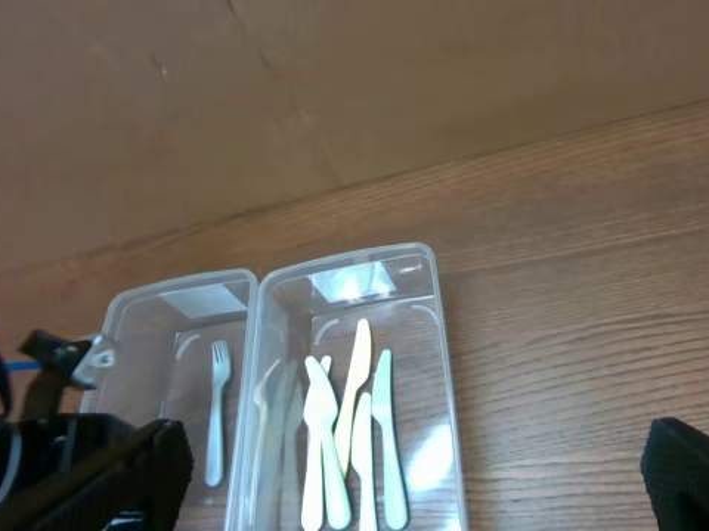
### If I want the fingers aimed exactly at the white utensil located at (393, 488), how do I shift them without going forward? Answer in centimetres. Format: JSON Count left and up as positive.
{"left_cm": 1.8, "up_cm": -31.0}

### Estimate how much forward motion is left before the fingertips come level with the white utensil located at (393, 488). Answer in centimetres. Format: JSON
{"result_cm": 25.0}

